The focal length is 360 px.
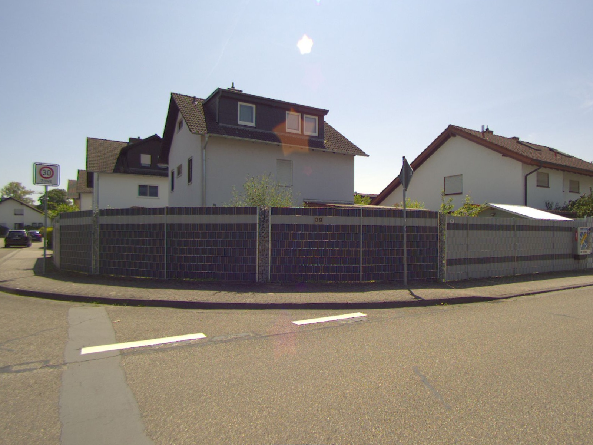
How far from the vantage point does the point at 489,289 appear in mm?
9046

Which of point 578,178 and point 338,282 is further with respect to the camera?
point 578,178

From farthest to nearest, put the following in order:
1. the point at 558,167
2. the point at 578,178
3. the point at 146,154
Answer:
1. the point at 146,154
2. the point at 578,178
3. the point at 558,167

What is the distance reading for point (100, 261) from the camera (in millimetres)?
10602

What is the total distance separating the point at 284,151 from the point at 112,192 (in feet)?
69.6

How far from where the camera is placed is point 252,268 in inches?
365

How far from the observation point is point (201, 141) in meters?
17.1

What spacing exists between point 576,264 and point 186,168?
1820cm

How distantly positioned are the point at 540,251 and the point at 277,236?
10059 millimetres

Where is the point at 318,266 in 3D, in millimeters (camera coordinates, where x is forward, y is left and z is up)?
(9277, -555, -1086)

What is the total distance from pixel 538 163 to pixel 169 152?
2276 cm

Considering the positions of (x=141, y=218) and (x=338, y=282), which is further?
(x=141, y=218)

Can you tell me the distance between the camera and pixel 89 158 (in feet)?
108

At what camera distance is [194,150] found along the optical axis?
57.9 feet

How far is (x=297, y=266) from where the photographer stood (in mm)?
9272

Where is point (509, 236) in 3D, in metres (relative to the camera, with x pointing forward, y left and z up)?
(12.13, -7.17, -0.45)

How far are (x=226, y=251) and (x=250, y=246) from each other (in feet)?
2.13

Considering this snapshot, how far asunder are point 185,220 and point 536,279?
10.4 metres

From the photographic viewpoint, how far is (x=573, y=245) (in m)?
13.9

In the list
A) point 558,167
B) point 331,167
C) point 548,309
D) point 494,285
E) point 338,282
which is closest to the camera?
point 548,309

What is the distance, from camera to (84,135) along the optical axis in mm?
37367

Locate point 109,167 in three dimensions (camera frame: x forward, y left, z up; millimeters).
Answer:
(32634, 16525, 4682)
